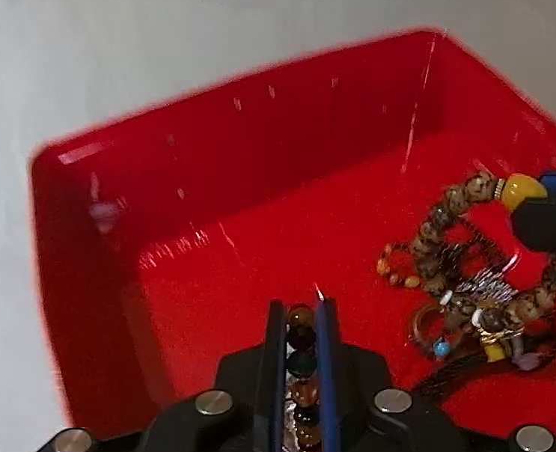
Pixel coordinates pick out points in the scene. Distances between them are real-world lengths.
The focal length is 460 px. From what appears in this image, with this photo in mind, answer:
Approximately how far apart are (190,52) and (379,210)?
0.219m

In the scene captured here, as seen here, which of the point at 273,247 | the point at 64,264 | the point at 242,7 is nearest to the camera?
the point at 64,264

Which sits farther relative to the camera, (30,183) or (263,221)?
(263,221)

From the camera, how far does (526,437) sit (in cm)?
6.5

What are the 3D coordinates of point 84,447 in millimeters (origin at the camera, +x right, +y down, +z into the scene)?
(-34, 39, 68)

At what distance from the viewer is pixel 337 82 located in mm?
259

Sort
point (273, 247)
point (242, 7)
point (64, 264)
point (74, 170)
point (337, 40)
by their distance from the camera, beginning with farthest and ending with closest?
point (242, 7) → point (337, 40) → point (273, 247) → point (74, 170) → point (64, 264)

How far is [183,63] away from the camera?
35.4 centimetres

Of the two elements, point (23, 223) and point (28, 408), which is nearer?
point (28, 408)

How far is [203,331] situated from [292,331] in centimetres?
11.2

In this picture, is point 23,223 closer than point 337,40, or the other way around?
point 23,223

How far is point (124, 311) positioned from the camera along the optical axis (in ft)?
0.737

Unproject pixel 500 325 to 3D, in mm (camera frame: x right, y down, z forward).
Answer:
(99, 46, 186)

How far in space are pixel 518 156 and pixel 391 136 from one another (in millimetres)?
85

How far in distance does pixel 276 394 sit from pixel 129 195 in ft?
0.622

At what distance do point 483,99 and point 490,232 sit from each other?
78 mm

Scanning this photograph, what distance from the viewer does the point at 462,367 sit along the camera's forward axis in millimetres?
193

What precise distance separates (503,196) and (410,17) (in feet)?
1.065

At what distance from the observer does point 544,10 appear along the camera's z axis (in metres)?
0.417

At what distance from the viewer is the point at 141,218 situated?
0.256 m

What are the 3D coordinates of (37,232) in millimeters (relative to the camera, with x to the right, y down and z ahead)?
(-101, 4, 175)

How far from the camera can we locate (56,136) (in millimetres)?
307

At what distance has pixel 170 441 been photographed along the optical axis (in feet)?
0.232
